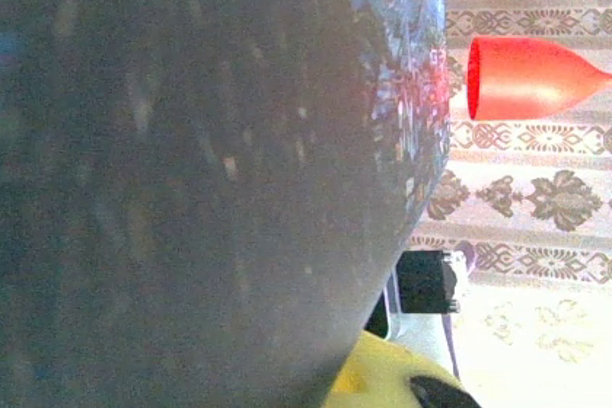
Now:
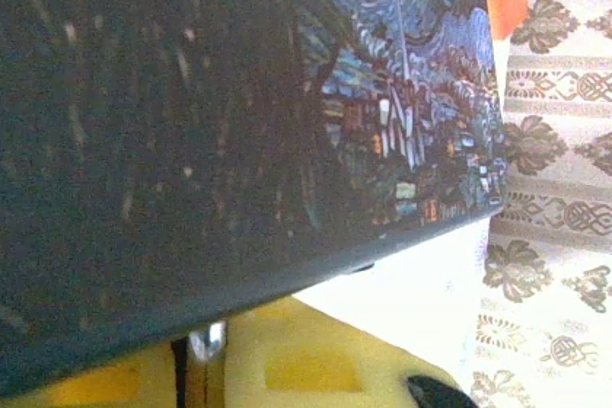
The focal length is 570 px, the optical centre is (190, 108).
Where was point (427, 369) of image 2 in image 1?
on the gripper
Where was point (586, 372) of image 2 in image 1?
hidden
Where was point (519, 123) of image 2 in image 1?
hidden
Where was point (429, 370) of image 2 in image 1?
on the gripper
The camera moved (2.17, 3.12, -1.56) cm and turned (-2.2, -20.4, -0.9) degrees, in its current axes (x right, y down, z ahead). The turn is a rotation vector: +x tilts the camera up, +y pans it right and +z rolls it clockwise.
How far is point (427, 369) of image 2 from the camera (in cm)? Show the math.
Same point in image 1: it moves with the camera, so can't triangulate
Estimated depth ≈ 6.6 cm
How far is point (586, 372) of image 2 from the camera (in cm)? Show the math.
Same point in image 1: hidden, so can't triangulate
Estimated depth ≈ 56.3 cm
